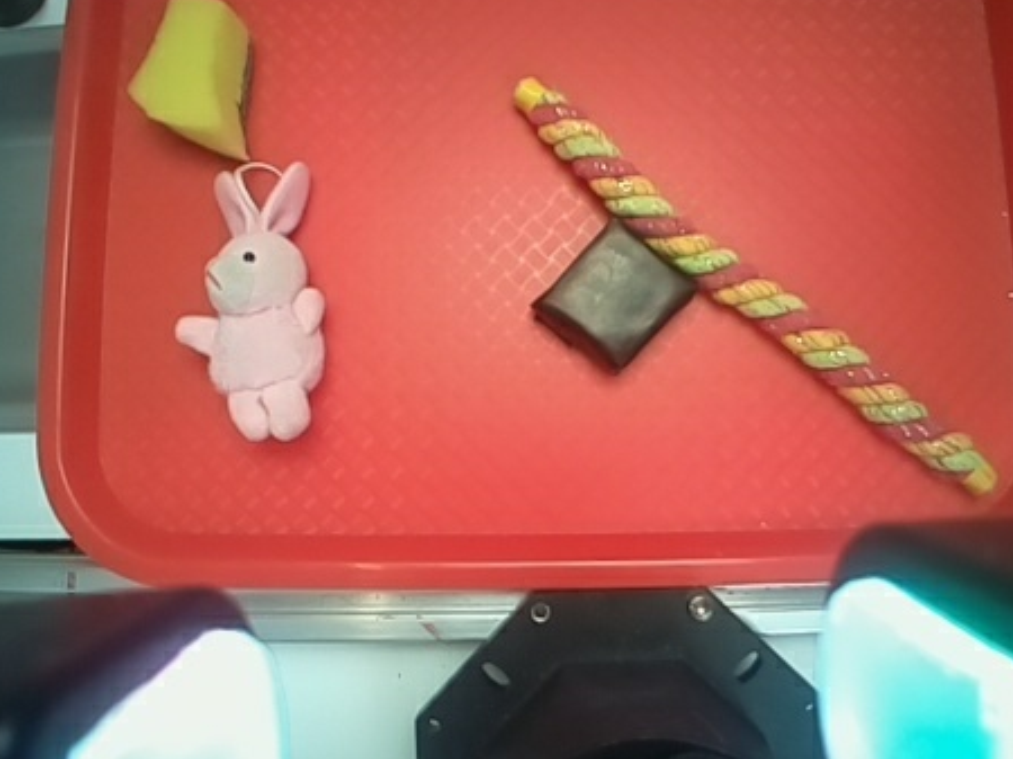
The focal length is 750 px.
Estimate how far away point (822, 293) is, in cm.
30.9
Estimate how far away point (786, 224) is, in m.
0.311
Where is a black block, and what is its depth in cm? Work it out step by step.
Location: (611, 296)
Opposite edges: (572, 345), (654, 255)
Span in pixels = √((654 − 572)² + (345 − 255)²) = 122 px
Real span ≈ 4.7 cm
Distance from the camera = focal length × real span ÷ span in pixels = 750 × 4.7 ÷ 122 = 28.9 cm
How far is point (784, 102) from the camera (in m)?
0.314
